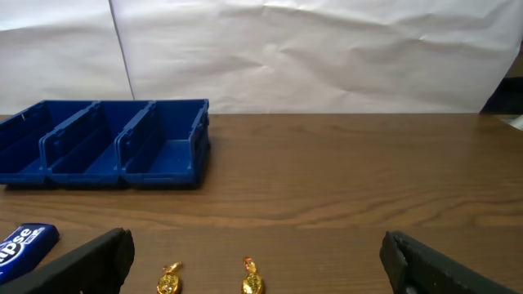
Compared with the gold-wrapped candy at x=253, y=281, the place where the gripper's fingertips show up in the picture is higher.
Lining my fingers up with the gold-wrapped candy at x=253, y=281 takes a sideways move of 0.008m left.
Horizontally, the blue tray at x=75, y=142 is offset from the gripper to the left.
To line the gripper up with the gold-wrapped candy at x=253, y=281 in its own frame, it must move 0.152m down.
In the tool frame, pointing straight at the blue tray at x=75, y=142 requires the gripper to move down.
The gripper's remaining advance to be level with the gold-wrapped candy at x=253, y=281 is 0.087m.
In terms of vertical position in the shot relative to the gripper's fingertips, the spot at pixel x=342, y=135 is further up.
